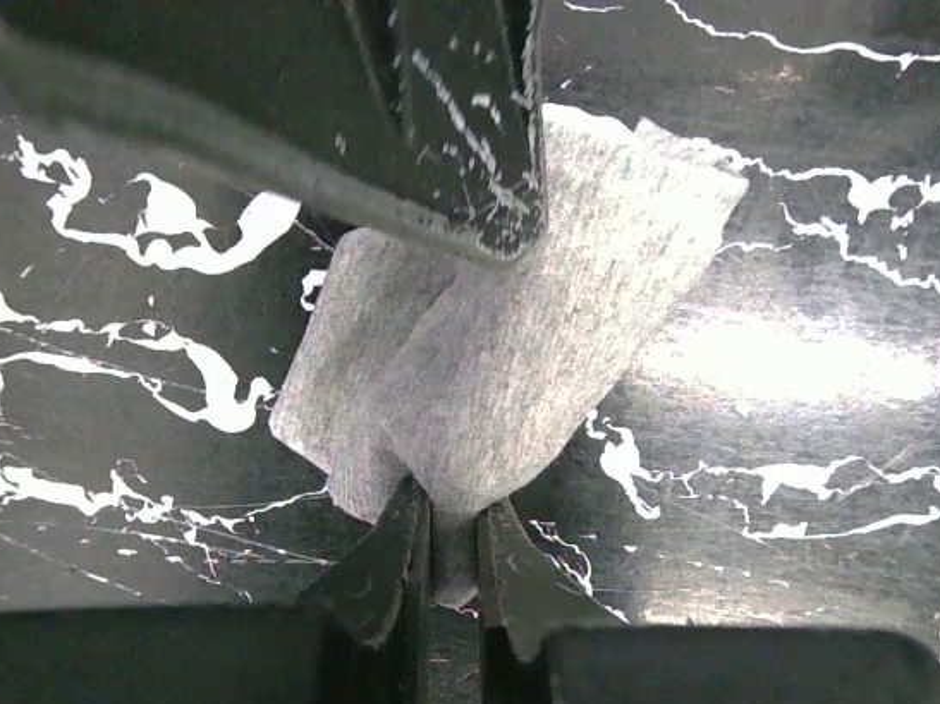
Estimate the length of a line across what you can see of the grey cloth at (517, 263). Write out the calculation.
True size ≈ 9.9 cm
Edges: (330, 491), (628, 129)
Apparent size = √((628 - 330)² + (491 - 129)²) = 469 px
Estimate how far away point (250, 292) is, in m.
0.168
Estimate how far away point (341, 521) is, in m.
0.169
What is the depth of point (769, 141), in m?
0.149
